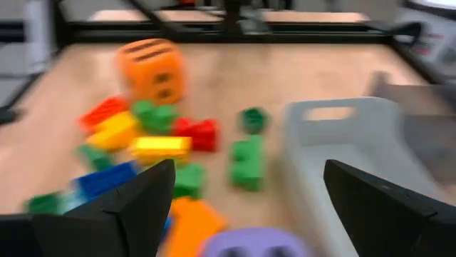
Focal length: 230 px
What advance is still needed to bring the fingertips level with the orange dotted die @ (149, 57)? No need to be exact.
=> 25 centimetres.
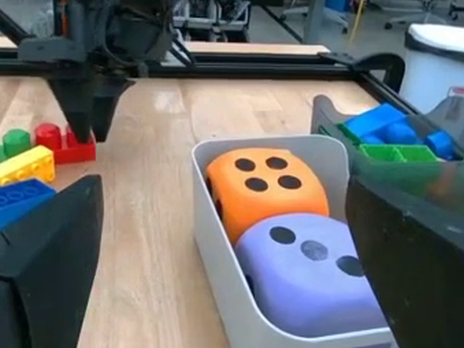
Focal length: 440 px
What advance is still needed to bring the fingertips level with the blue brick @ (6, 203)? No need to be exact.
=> 22 centimetres.
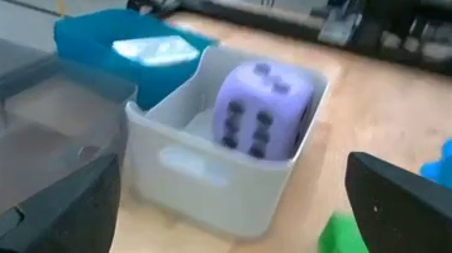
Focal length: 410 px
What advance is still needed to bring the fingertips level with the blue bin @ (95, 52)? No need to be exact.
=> 36 centimetres.
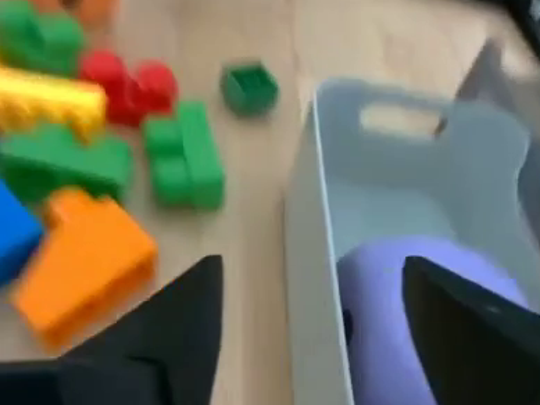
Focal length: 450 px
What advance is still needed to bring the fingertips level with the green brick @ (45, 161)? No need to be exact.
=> 12 centimetres.
